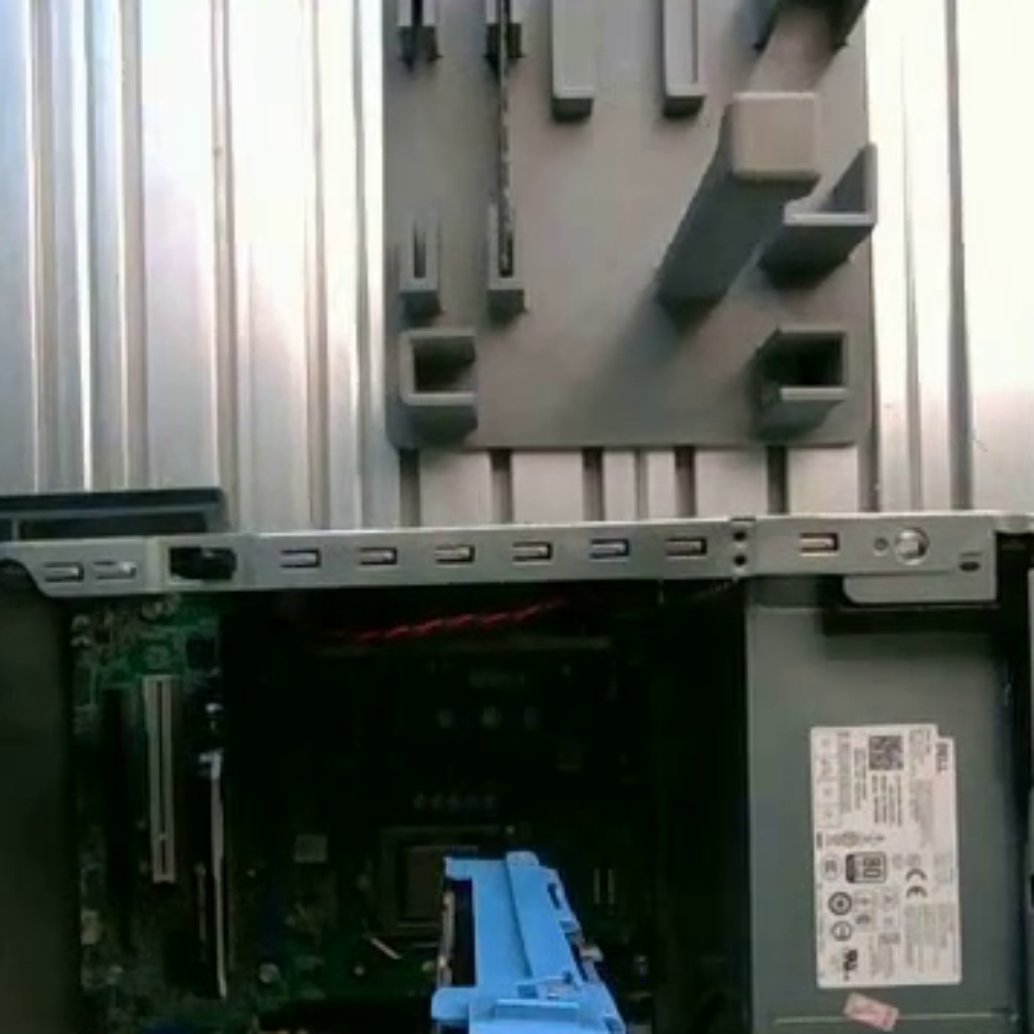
Prompt: Tell me if the grey power supply near (884, 835) would slide into a 36 millimetres opening without touching the sides. Yes or no?
Response: No

Prompt: What's the depth to the grey power supply near (884, 835)? A rough figure will do. Say it as you would aloud.
Response: Three hundred thirty-eight millimetres

